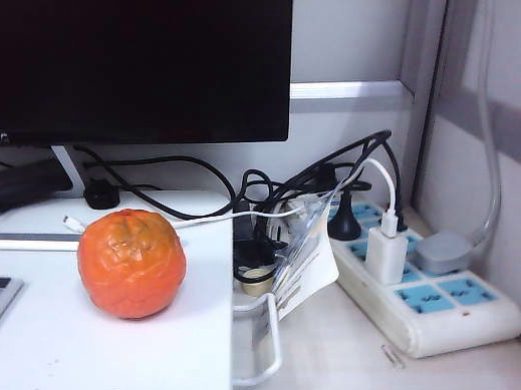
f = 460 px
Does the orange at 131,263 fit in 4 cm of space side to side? No
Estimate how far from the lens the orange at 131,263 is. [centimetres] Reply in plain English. The orange at 131,263 sits about 28.9 cm away.
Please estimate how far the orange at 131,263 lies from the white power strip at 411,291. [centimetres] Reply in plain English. About 23.8 cm apart.
